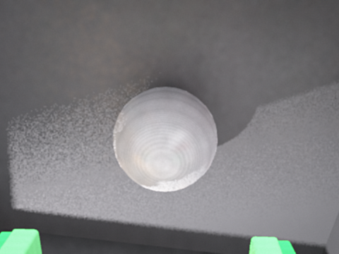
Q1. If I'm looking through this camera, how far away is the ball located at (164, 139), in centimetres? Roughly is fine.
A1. 12

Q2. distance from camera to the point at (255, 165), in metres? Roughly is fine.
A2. 0.17

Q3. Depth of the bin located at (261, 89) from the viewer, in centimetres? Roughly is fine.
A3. 16

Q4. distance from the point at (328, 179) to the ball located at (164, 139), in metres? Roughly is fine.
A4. 0.10

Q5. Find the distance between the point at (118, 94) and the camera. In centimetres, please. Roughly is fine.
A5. 16

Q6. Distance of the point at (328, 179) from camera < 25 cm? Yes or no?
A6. Yes

